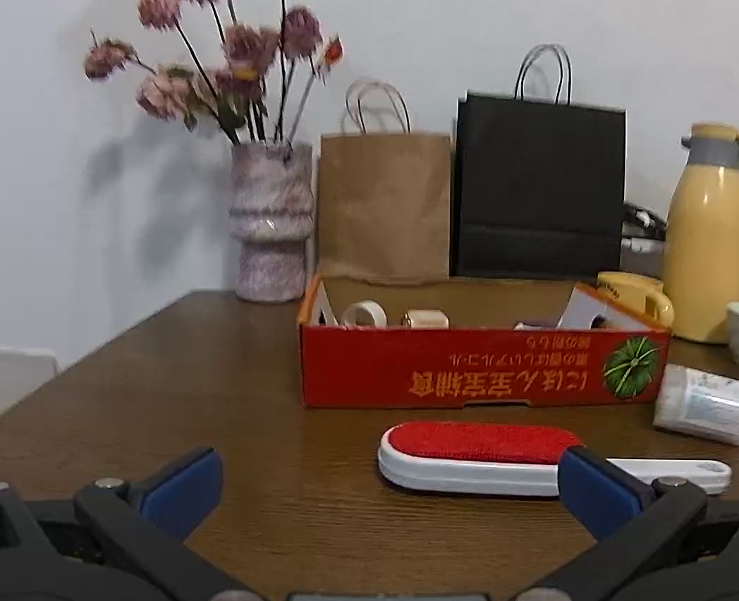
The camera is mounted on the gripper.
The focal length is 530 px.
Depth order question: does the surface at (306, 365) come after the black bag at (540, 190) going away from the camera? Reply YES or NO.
NO
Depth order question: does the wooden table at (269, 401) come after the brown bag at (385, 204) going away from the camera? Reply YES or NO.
NO
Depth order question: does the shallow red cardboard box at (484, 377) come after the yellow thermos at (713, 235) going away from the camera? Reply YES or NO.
NO
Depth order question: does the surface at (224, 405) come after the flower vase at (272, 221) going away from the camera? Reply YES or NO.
NO
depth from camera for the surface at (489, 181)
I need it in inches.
I'd estimate 29.1 inches.
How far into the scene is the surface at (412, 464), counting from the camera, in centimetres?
Looks like 29.7 centimetres.
